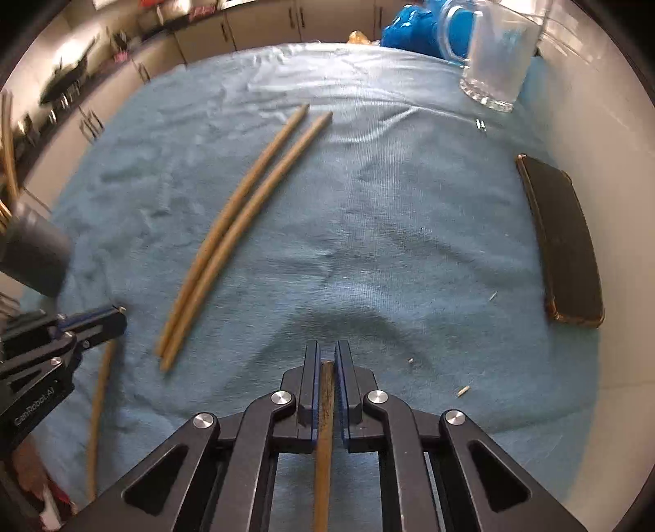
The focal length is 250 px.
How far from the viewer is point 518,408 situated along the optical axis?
0.11 metres

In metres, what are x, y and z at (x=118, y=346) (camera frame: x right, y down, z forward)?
(-0.152, 0.047, 0.137)

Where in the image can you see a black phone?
(561, 242)

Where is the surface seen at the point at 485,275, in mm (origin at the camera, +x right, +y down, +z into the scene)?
(105, -5, 138)

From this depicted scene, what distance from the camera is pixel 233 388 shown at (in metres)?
0.13

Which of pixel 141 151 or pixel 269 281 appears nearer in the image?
pixel 269 281

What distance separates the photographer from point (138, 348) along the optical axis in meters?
0.14

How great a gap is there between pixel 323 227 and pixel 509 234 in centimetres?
13.8

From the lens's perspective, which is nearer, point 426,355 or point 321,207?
point 426,355

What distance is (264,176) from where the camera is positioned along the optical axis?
0.564 feet

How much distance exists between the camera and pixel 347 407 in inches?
3.03

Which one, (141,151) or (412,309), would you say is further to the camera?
(141,151)

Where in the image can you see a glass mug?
(495,53)

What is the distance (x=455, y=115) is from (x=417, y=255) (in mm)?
184

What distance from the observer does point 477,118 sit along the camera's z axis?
0.628 ft

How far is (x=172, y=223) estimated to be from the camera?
16.6 centimetres

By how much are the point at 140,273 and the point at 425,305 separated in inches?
7.83

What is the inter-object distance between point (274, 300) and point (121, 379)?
0.13 metres

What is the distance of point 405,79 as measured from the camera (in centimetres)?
21.9
